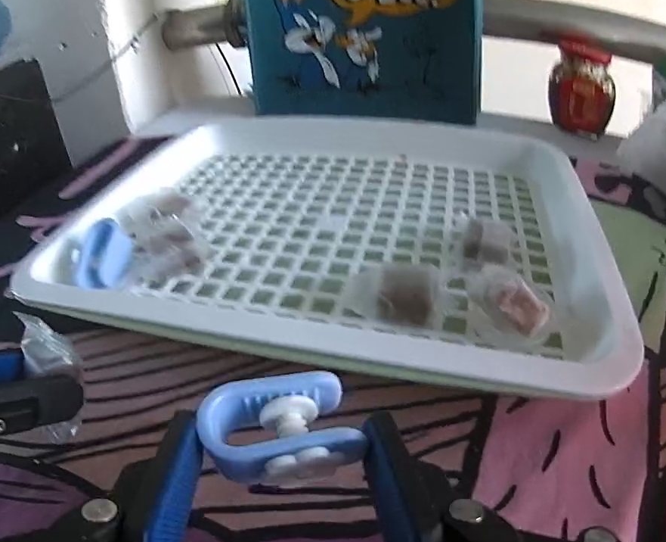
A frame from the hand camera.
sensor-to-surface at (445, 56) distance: 435 millimeters
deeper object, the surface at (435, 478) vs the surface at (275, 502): the surface at (275, 502)
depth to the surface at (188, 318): 177 millimeters
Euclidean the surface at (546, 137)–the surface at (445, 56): 139 millimeters
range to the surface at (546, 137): 456 millimeters
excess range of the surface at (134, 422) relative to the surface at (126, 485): 101 millimeters
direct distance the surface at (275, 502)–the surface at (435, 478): 86 millimeters
